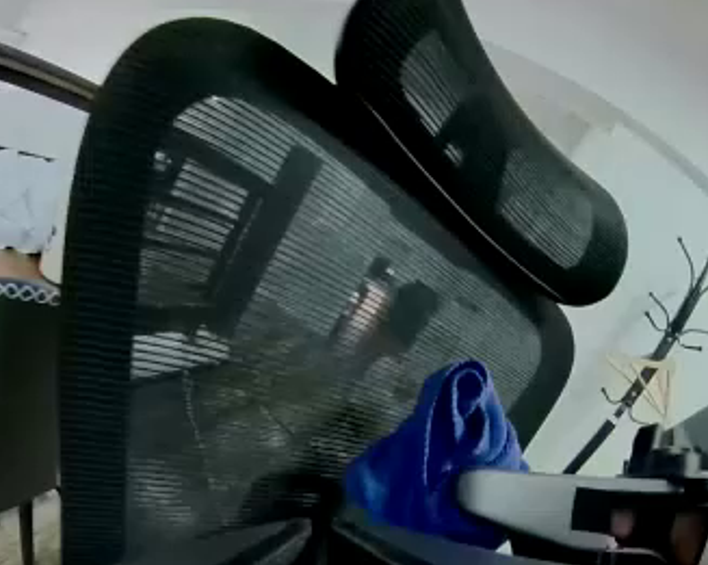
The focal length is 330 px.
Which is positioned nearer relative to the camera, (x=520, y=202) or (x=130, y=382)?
(x=130, y=382)

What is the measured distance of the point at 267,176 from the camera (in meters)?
0.193

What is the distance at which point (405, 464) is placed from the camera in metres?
0.148

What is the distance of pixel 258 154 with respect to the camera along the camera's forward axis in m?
0.187

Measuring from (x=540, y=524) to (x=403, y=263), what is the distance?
19.6 cm

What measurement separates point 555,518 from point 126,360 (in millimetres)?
228

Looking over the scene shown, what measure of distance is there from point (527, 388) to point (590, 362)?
45.94 inches

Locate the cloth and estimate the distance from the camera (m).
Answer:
(434, 455), 0.146 m

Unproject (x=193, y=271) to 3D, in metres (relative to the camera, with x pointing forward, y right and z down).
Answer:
(0.176, -0.090, -0.009)

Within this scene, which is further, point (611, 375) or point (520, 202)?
point (611, 375)

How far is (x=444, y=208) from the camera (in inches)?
10.49

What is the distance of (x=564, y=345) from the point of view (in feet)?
1.286

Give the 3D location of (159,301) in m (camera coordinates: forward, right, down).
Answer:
(0.164, -0.107, 0.007)

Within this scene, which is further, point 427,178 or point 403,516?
point 427,178

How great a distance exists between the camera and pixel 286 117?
19.4cm

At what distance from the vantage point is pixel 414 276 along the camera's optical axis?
0.269m

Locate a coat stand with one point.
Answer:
[670, 325]

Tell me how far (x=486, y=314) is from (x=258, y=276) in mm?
233

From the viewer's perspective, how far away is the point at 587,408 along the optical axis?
3.937 feet
